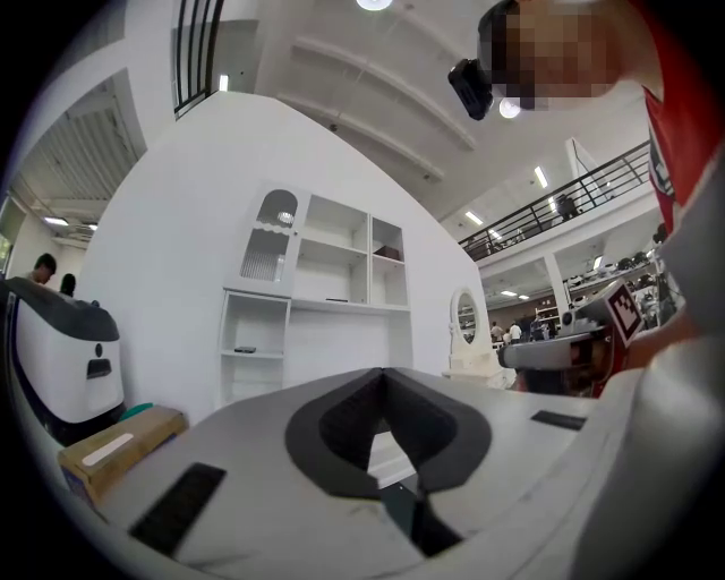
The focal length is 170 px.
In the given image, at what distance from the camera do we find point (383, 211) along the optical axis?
1.505 metres

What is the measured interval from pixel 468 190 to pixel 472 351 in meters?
4.046

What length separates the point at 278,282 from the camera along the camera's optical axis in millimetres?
683

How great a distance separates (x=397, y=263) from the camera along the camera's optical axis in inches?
42.08

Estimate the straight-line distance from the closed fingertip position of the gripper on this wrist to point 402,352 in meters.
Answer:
0.975

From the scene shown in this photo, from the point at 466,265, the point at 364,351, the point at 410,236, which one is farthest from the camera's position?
the point at 466,265

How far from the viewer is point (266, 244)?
2.323 feet

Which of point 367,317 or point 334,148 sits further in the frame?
point 334,148

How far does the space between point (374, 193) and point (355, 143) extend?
3.001 m

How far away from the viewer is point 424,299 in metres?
1.410

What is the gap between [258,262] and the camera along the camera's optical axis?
67.8 centimetres

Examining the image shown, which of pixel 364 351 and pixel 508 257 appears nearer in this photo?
pixel 364 351

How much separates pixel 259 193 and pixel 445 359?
69.88 inches

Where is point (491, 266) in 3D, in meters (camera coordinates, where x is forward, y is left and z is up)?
(3.460, -2.899, 0.472)

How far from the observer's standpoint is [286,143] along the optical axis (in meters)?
1.182

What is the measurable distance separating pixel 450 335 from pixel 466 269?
40.36 inches

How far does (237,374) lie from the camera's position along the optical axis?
2.180 ft

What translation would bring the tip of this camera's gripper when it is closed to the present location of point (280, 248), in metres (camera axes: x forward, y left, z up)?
(0.627, 0.409, 0.233)

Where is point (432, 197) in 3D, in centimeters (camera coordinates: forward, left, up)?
(446.2, -190.4, 260.2)

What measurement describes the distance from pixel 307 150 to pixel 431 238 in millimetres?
1528

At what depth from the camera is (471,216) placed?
4.143 meters

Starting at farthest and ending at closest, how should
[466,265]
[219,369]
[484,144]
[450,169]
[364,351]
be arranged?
[450,169] > [484,144] > [466,265] > [364,351] > [219,369]

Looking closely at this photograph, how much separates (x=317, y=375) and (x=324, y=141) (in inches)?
82.91

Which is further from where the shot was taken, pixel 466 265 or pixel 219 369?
pixel 466 265

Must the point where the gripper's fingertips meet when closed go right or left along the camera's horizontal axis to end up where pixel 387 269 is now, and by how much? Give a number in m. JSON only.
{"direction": "right", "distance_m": 0.136}

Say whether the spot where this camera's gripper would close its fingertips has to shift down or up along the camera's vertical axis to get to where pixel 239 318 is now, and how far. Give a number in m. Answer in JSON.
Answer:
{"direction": "down", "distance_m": 0.110}

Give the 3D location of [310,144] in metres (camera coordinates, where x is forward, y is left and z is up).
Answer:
(1.322, 0.536, 1.377)
